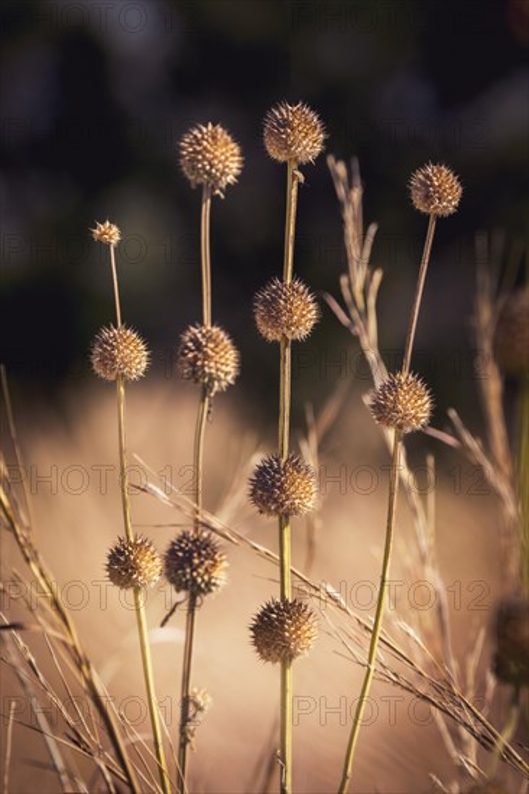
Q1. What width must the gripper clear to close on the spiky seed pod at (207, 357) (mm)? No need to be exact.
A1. 47

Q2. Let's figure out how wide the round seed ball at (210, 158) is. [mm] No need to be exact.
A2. 51

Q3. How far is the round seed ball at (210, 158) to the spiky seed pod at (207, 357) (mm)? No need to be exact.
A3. 154

